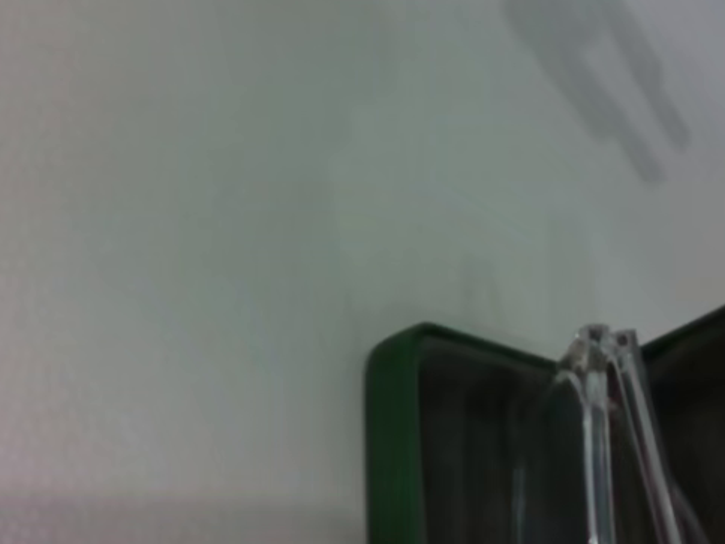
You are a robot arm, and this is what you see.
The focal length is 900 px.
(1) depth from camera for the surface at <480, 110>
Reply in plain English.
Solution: The distance between the lens and the surface at <480, 110> is 285 millimetres.
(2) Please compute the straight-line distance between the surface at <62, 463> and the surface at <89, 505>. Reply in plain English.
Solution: The direct distance between the surface at <62, 463> and the surface at <89, 505> works out to 9 millimetres.
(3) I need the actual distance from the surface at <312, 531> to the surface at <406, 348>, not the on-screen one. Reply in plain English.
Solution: The real-world distance between the surface at <312, 531> and the surface at <406, 348> is approximately 45 millimetres.
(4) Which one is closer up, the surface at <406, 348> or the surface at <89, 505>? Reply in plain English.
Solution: Of the surface at <406, 348> and the surface at <89, 505>, the camera is closer to the surface at <89, 505>.
